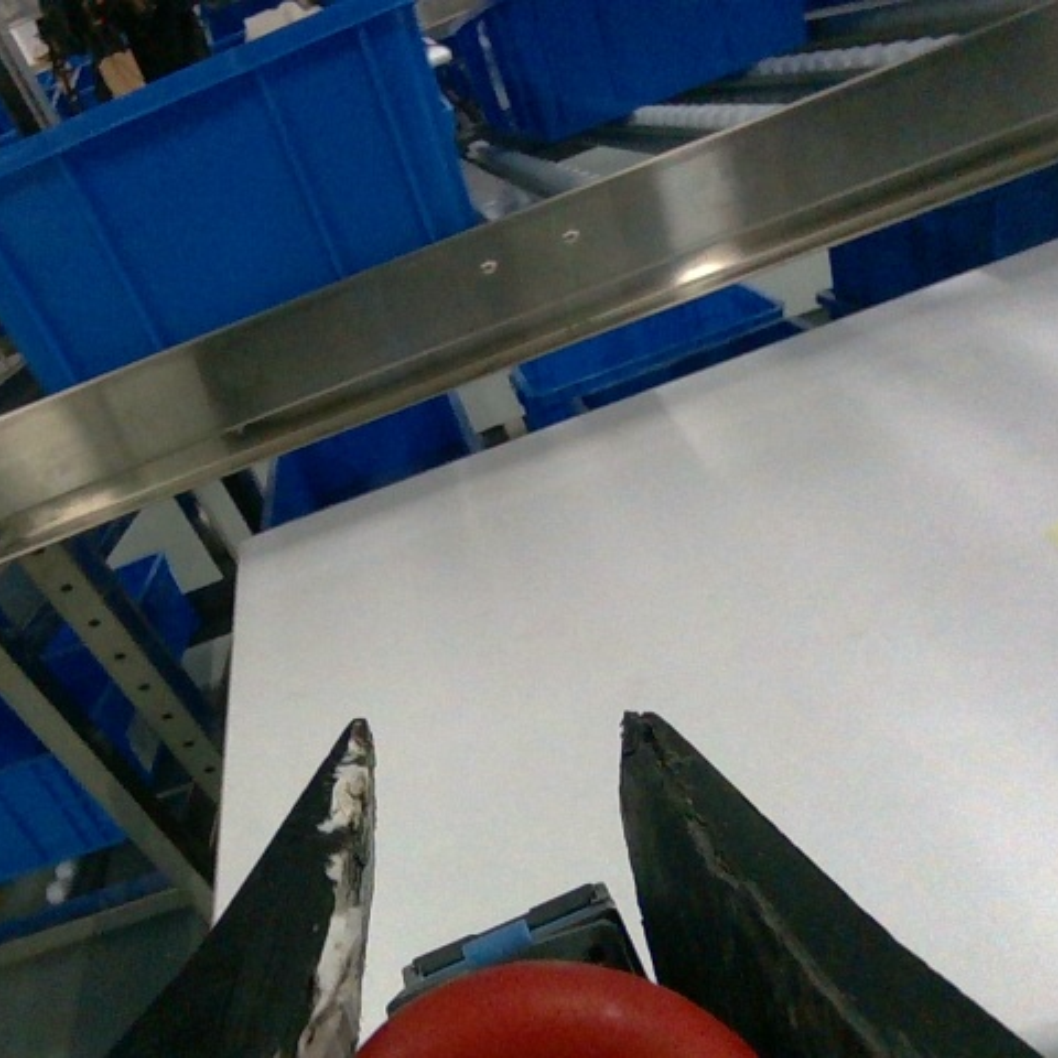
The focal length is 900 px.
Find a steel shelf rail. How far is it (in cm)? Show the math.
Pixel: (1010, 100)
Opposite edges: (498, 221), (548, 348)
Apparent size = √((548 − 498)² + (348 − 221)²) = 136 px
Actual size ≈ 9.1 cm
Distance = focal length × actual size / apparent size = 900 × 9.1 / 136 = 60.2 cm
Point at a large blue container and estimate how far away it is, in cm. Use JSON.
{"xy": [281, 166], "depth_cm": 54.1}
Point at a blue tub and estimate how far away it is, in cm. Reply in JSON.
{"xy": [549, 67], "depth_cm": 97.7}
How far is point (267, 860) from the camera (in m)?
0.076
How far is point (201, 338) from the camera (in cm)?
57.2
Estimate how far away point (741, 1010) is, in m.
0.073
